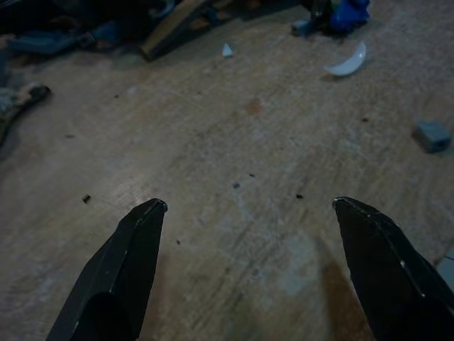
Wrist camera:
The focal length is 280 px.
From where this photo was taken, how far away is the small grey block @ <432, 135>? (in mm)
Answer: 147 millimetres
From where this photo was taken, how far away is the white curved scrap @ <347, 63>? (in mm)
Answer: 199 millimetres
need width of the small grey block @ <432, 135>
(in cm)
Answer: 2.0 centimetres
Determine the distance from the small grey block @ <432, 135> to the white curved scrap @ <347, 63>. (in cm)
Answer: 8.1 centimetres
